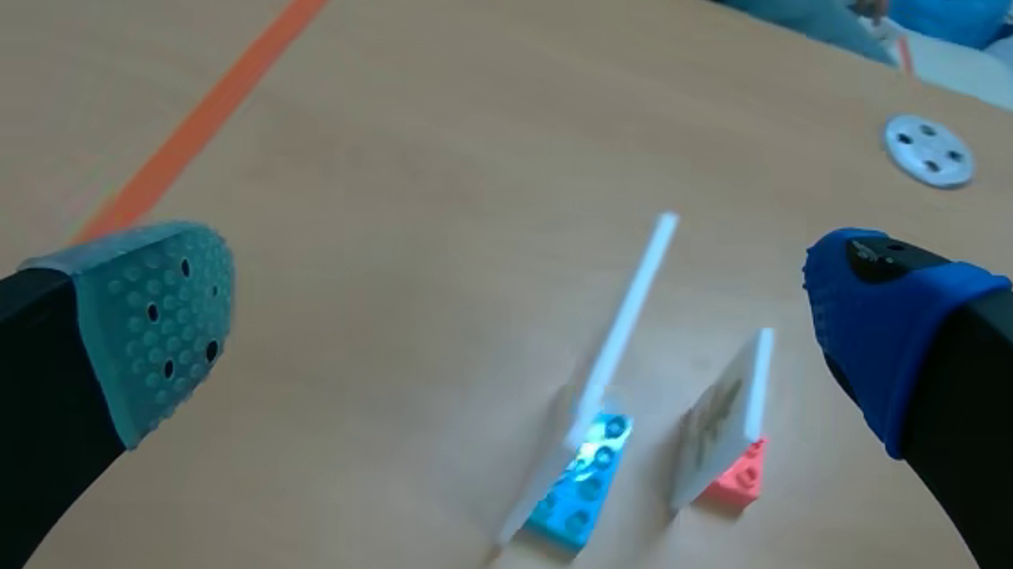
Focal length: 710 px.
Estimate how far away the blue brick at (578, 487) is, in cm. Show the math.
Physical size ≈ 6.5 cm
Edges: (551, 542), (615, 413)
Size in the image = √((615 − 551)² + (542 − 413)²) = 144 px
Distance from the camera = focal length × physical size / size in the image = 710 × 6.5 / 144 = 32.0 cm
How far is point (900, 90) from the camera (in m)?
0.587
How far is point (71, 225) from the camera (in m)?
0.356
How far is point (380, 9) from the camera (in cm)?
50.3
